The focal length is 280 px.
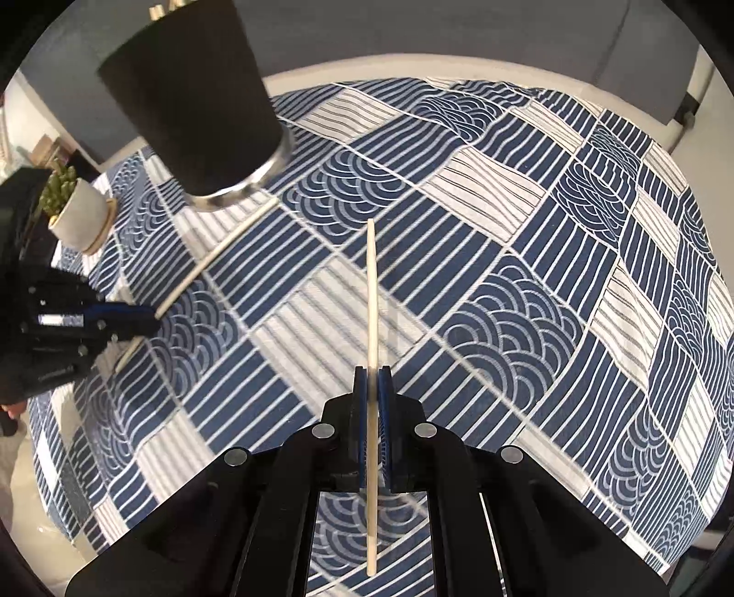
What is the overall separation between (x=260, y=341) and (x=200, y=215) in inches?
5.21

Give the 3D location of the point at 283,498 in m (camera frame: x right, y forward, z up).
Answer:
(-0.019, 0.053, -0.045)

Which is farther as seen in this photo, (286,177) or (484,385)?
(286,177)

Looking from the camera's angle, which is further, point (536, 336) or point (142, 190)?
point (142, 190)

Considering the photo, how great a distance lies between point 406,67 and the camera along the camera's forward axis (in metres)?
0.269

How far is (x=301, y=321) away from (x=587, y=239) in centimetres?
21.1

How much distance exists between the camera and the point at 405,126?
0.210m

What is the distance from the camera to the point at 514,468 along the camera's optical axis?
0.060 meters

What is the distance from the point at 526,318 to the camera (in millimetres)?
147

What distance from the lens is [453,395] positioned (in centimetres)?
13.9

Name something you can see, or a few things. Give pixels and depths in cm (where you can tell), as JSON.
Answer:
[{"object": "white pot", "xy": [76, 206]}, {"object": "cup", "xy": [192, 96], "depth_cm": 11.3}]

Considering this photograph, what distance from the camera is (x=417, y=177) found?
188 millimetres

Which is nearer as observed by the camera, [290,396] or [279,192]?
[290,396]

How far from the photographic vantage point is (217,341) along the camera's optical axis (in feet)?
0.534

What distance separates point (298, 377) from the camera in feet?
0.495

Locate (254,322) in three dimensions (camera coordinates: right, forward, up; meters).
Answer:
(-0.068, 0.164, -0.010)

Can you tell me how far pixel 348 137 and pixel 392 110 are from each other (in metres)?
0.059

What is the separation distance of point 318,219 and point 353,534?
198mm
